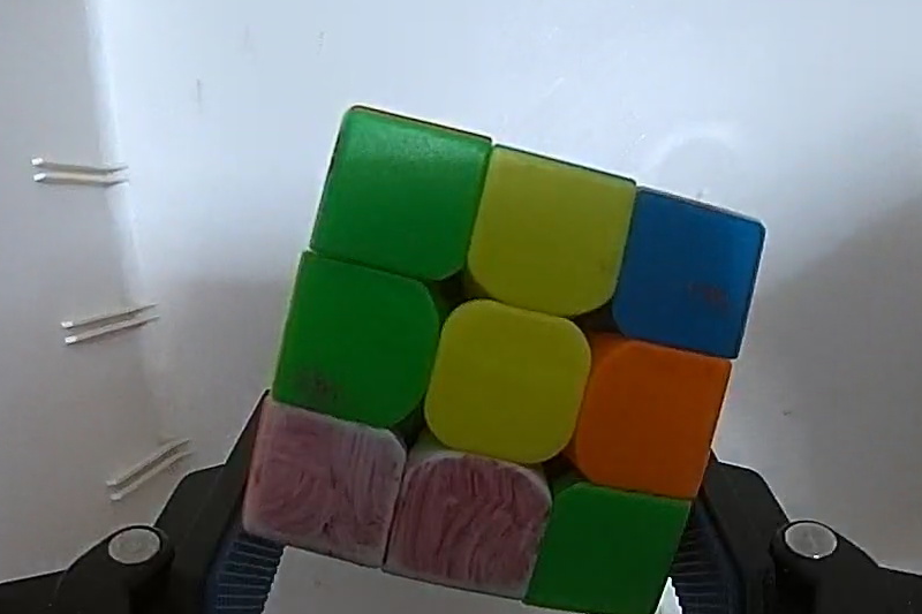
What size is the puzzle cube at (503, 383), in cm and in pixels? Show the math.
Actual span ≈ 1.8 cm
Edge pixels: (433, 365), (579, 403)
Apparent span = √((579 - 433)² + (403 - 365)²) = 151 px
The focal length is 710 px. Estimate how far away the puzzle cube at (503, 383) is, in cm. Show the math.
Depth = focal length · actual span / apparent span = 710 · 1.8 / 151 = 8.5 cm
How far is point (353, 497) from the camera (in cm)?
7.9
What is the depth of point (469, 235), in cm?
8.1
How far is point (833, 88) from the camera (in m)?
0.165
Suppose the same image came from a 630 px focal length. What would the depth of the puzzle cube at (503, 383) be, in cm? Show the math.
Depth = focal length · actual span / apparent span = 630 · 1.8 / 151 = 7.5 cm
